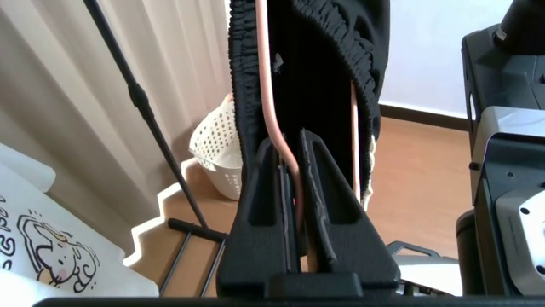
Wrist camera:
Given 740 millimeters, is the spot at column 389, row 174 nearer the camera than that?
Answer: no
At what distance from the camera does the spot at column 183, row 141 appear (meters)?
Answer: around 1.40 meters
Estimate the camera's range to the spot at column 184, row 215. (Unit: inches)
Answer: around 53 inches
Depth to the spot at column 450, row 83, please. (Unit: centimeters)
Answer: around 138 centimeters
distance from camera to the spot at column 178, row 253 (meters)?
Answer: around 1.22 meters
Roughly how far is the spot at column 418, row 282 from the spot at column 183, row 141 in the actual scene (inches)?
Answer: around 46 inches
